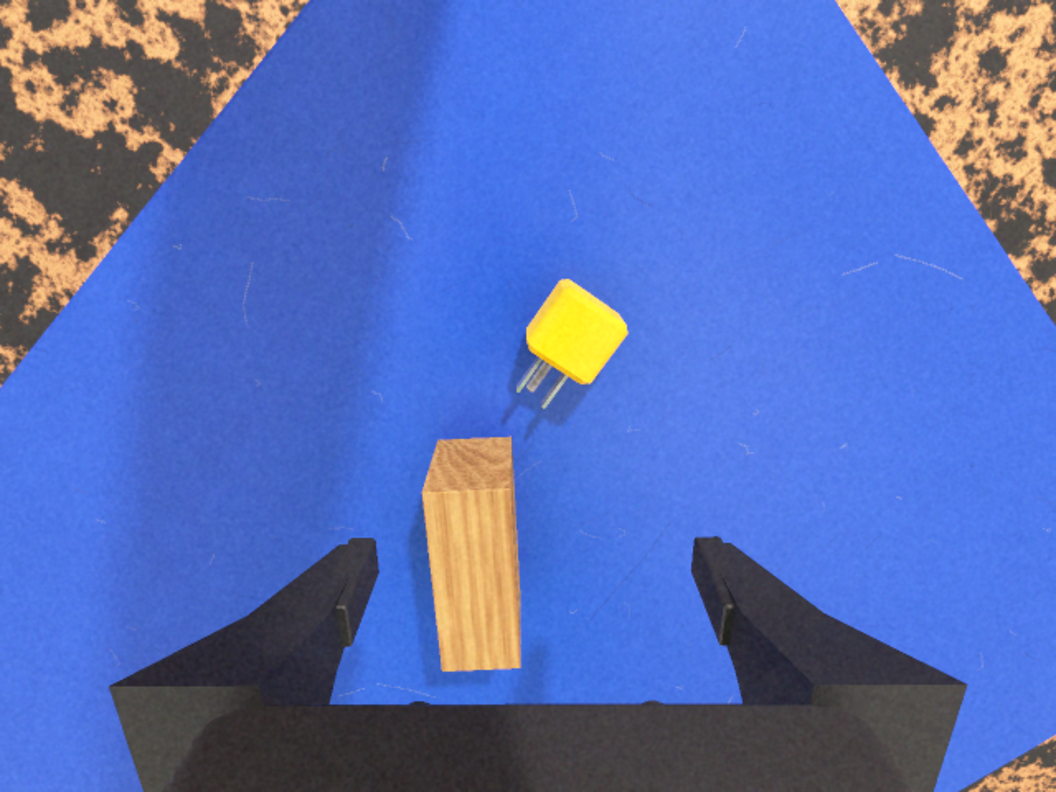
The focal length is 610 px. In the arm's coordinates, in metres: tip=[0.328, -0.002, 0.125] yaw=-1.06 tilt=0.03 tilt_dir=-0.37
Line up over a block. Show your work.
Block: at (474, 553)
Where the gripper would land: (527, 393)
Error right in the image ≈ -0.022 m
Error up in the image ≈ -0.050 m
Image right, in the arm's axes = (cos(yaw), sin(yaw)) = (cos(-1.06), sin(-1.06)) = (0.489, -0.872)
Image up, in the arm's axes = (-sin(yaw), cos(yaw)) = (0.872, 0.489)
Move = error right · image right + error up · image up = -0.022 · (0.489, -0.872) + (-0.050) · (0.872, 0.489) = (-0.054, -0.005) m
New position = tip + move = (0.328, -0.002) + (-0.054, -0.005) = (0.274, -0.007) m
Length of the move = √((-0.054)² + (-0.005)²) = 0.054 m
Lined up before moving (within 0.02 m)? 0.054 ≥ 0.02, so no
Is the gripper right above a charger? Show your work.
Charger: at (571, 337)
Where the gripper would land: (527, 393)
Error right in the image ≈ 0.017 m
Error up in the image ≈ 0.033 m
Image right, in the arm's axes = (cos(yaw), sin(yaw)) = (cos(-1.06), sin(-1.06)) = (0.489, -0.872)
Image up, in the arm's axes = (-sin(yaw), cos(yaw)) = (0.872, 0.489)
Move = error right · image right + error up · image up = 0.017 · (0.489, -0.872) + 0.033 · (0.872, 0.489) = (0.037, 0.001) m
New position = tip + move = (0.328, -0.002) + (0.037, 0.001) = (0.365, -0.001) m
Length of the move = √(0.037² + 0.001²) = 0.037 m
Lined up (within 0.02 m)? 0.037 ≥ 0.02, so no
